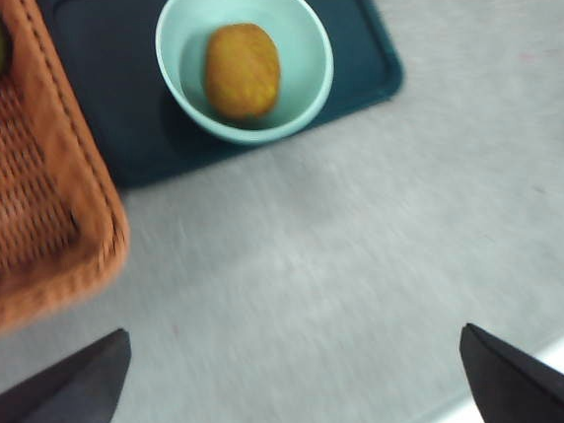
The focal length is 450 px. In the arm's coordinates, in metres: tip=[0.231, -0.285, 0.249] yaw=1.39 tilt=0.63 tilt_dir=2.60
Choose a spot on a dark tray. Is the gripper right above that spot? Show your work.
Dark tray: at (148, 141)
Where the gripper would land: (225, 335)
Error right in the picture ≈ -0.063 m
Error up in the picture ≈ 0.144 m
Picture right, in the arm's axes = (cos(yaw), sin(yaw)) = (cos(1.39), sin(1.39)) = (0.180, 0.984)
Picture up, in the arm's axes = (-sin(yaw), cos(yaw)) = (-0.984, 0.180)
Move = error right × picture right + error up × picture up = -0.063 × (0.180, 0.984) + 0.144 × (-0.984, 0.180) = (-0.153, -0.036) m
Goal = tip + move = (0.231, -0.285) + (-0.153, -0.036) = (0.078, -0.321) m
Length of the move = √((-0.153)² + (-0.036)²) = 0.157 m
Lined up (within 0.02 m)? 0.157 ≥ 0.02, so no
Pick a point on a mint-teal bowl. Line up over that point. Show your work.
Mint-teal bowl: at (189, 18)
Where the gripper would land: (225, 335)
Error right in the picture ≈ -0.036 m
Error up in the picture ≈ 0.226 m
Picture right, in the arm's axes = (cos(yaw), sin(yaw)) = (cos(1.39), sin(1.39)) = (0.180, 0.984)
Picture up, in the arm's axes = (-sin(yaw), cos(yaw)) = (-0.984, 0.180)
Move = error right × picture right + error up × picture up = -0.036 × (0.180, 0.984) + 0.226 × (-0.984, 0.180) = (-0.229, 0.005) m
Goal = tip + move = (0.231, -0.285) + (-0.229, 0.005) = (0.002, -0.280) m
Length of the move = √((-0.229)² + 0.005²) = 0.229 m
Lined up before the move (within 0.02 m)? 0.229 ≥ 0.02, so no
